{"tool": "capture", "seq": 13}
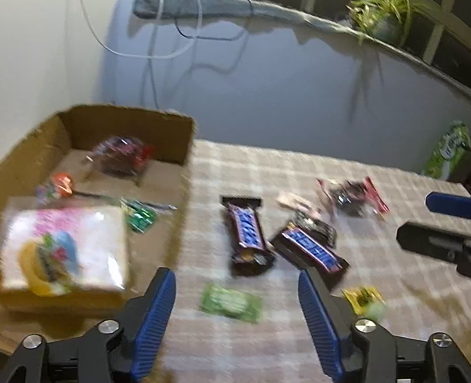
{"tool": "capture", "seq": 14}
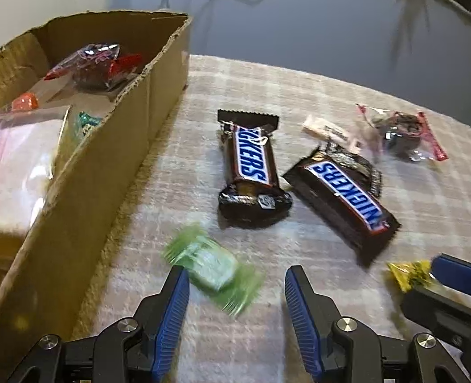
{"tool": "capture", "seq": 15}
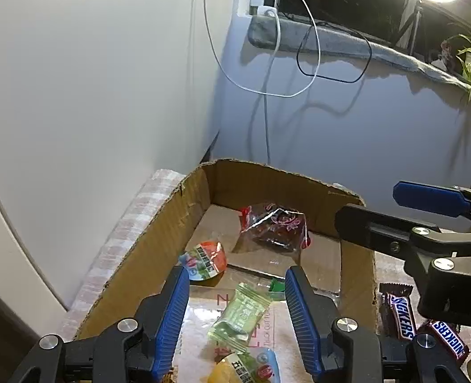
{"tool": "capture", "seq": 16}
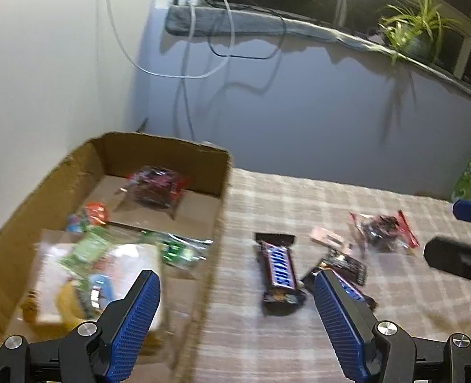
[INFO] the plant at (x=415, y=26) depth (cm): 53.6
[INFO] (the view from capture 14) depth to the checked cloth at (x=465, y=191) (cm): 20.2
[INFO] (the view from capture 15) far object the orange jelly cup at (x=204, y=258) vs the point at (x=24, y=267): orange jelly cup at (x=204, y=258)
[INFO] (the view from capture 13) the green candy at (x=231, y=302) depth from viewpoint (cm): 19.8
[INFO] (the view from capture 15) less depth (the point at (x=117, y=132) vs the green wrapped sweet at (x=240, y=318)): green wrapped sweet at (x=240, y=318)
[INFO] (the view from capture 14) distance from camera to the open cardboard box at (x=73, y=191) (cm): 8.1
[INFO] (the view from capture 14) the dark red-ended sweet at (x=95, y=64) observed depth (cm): 18.1
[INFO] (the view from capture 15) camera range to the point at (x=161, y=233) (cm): 21.4
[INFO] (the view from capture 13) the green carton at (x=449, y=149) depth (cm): 77.4
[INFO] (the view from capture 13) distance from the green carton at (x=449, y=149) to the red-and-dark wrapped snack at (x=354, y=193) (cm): 81.8
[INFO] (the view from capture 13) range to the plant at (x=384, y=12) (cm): 56.4
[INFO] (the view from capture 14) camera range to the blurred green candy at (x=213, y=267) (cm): 12.7
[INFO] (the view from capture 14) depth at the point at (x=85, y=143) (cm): 8.3
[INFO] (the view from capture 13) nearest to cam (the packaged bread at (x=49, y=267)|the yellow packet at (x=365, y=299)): packaged bread
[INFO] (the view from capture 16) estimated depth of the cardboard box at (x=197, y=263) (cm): 24.3
